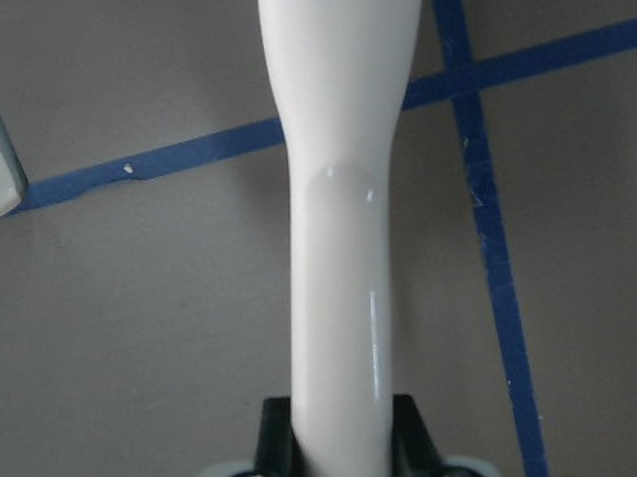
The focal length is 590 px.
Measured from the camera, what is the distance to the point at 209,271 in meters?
0.227

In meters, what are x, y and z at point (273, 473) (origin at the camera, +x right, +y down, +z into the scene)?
(-0.009, 0.047, 0.120)

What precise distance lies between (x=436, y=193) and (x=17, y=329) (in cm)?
17.1

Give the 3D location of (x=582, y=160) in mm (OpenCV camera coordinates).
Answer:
(95, -28, 217)

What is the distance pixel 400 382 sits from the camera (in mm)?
243

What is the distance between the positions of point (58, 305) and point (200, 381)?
0.207 feet

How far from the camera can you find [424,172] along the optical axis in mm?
218

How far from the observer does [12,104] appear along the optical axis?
8.08 inches

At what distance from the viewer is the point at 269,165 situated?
21.6 cm

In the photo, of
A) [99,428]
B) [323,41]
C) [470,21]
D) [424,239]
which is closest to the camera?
[323,41]

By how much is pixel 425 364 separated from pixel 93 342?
0.132 meters

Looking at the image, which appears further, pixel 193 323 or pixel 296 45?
pixel 193 323

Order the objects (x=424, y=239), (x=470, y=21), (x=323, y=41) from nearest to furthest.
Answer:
(x=323, y=41) → (x=470, y=21) → (x=424, y=239)

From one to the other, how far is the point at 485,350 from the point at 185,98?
0.493 feet

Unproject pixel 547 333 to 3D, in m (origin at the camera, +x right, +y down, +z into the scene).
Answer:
(0.089, 0.037, 0.238)

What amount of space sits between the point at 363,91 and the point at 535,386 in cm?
15.8

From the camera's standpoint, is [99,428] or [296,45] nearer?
[296,45]

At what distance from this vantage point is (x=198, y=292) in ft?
0.753

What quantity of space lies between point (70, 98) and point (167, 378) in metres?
0.115

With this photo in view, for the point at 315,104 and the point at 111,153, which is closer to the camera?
the point at 315,104

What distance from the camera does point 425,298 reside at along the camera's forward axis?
23.2 centimetres

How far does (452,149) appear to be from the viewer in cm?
21.5

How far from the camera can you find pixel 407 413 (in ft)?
0.487
